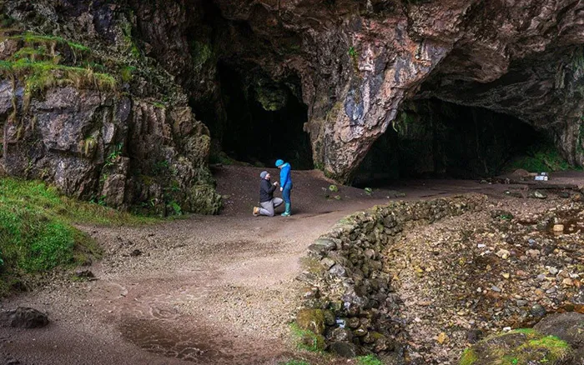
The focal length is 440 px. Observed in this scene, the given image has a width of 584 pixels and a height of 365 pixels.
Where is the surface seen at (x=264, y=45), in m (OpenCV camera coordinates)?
(-1.51, -7.63, 24.23)

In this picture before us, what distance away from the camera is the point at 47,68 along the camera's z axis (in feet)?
41.1

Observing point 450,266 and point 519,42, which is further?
point 519,42

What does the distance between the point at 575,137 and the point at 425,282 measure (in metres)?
24.6

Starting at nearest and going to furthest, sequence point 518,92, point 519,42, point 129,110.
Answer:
point 129,110
point 519,42
point 518,92

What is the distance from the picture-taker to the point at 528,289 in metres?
9.48

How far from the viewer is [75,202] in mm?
11680

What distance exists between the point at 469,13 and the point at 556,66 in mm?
10115

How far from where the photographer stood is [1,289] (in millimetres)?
6551

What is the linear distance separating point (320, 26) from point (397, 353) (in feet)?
57.0

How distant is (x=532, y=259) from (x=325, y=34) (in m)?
14.5

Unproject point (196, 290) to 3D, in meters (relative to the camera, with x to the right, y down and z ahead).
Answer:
(-1.69, 1.91, 7.71)

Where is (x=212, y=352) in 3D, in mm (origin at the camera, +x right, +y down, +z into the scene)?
(-1043, 2234, 5711)

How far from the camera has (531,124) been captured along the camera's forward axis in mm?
31375

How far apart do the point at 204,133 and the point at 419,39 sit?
10219 mm

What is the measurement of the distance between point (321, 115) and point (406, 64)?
5.70 m

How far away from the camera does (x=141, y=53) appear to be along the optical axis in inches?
686

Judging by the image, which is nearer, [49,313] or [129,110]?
[49,313]

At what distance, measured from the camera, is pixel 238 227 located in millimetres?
12844

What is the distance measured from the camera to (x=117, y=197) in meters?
12.5

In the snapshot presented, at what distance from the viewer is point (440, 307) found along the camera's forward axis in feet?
29.2

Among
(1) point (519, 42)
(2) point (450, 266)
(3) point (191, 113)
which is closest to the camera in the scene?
(2) point (450, 266)

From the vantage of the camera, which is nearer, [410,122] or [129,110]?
[129,110]
